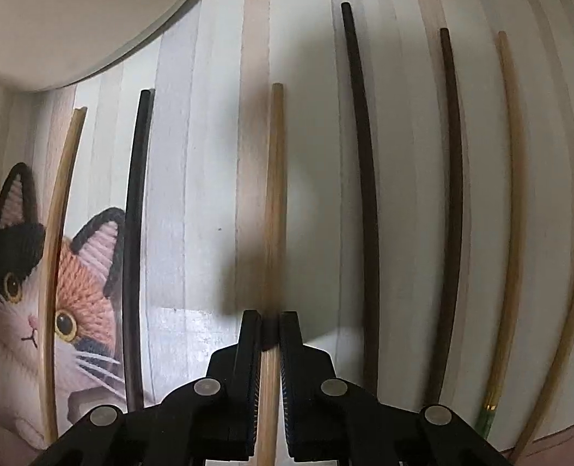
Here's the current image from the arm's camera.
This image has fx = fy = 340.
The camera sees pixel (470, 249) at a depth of 4.9 inches.
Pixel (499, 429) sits 4.8 inches from the camera.
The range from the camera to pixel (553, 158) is 5.0 inches.
